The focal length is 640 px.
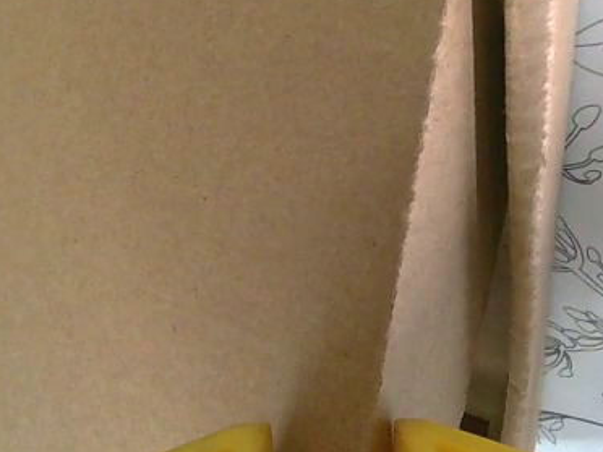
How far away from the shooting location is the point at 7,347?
0.137m

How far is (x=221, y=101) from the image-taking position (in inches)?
3.98

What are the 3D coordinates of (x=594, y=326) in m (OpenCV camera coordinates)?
(0.070, 0.024, 0.148)

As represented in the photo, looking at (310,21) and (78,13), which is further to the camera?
(78,13)

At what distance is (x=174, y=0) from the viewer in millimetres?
105

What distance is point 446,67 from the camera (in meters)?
0.083

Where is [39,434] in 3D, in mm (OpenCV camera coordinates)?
(-54, 43, 133)

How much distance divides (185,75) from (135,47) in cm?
1.3

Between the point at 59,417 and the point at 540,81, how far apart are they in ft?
0.358

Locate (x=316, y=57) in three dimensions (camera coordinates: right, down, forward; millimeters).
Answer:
(2, -24, 91)

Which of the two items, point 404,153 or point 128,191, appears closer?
point 404,153

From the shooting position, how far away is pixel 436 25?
8.1 cm

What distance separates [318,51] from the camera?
3.57 inches

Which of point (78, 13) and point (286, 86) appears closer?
point (286, 86)

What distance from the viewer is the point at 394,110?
0.085 meters

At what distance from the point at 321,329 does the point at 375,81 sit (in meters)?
0.036

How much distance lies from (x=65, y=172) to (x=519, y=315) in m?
0.090

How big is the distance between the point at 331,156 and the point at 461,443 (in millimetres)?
42

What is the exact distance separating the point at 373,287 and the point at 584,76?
67 mm

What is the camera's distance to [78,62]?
11.9 cm

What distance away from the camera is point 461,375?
12.2cm
